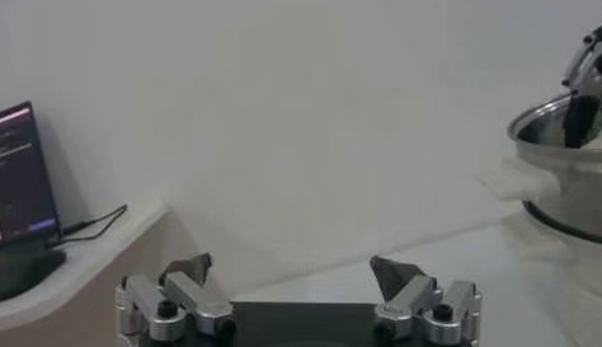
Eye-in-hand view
The camera is separated from point (74, 276) by 49.4 cm.
Seen from the camera, point (98, 317) lies at a depth of 82.0 cm.
The z-distance from the camera to point (254, 51) is 67.7 cm.
The distance between the lens and point (164, 249) is 77.8 cm.
The camera sees point (168, 87) at a depth of 70.3 cm.
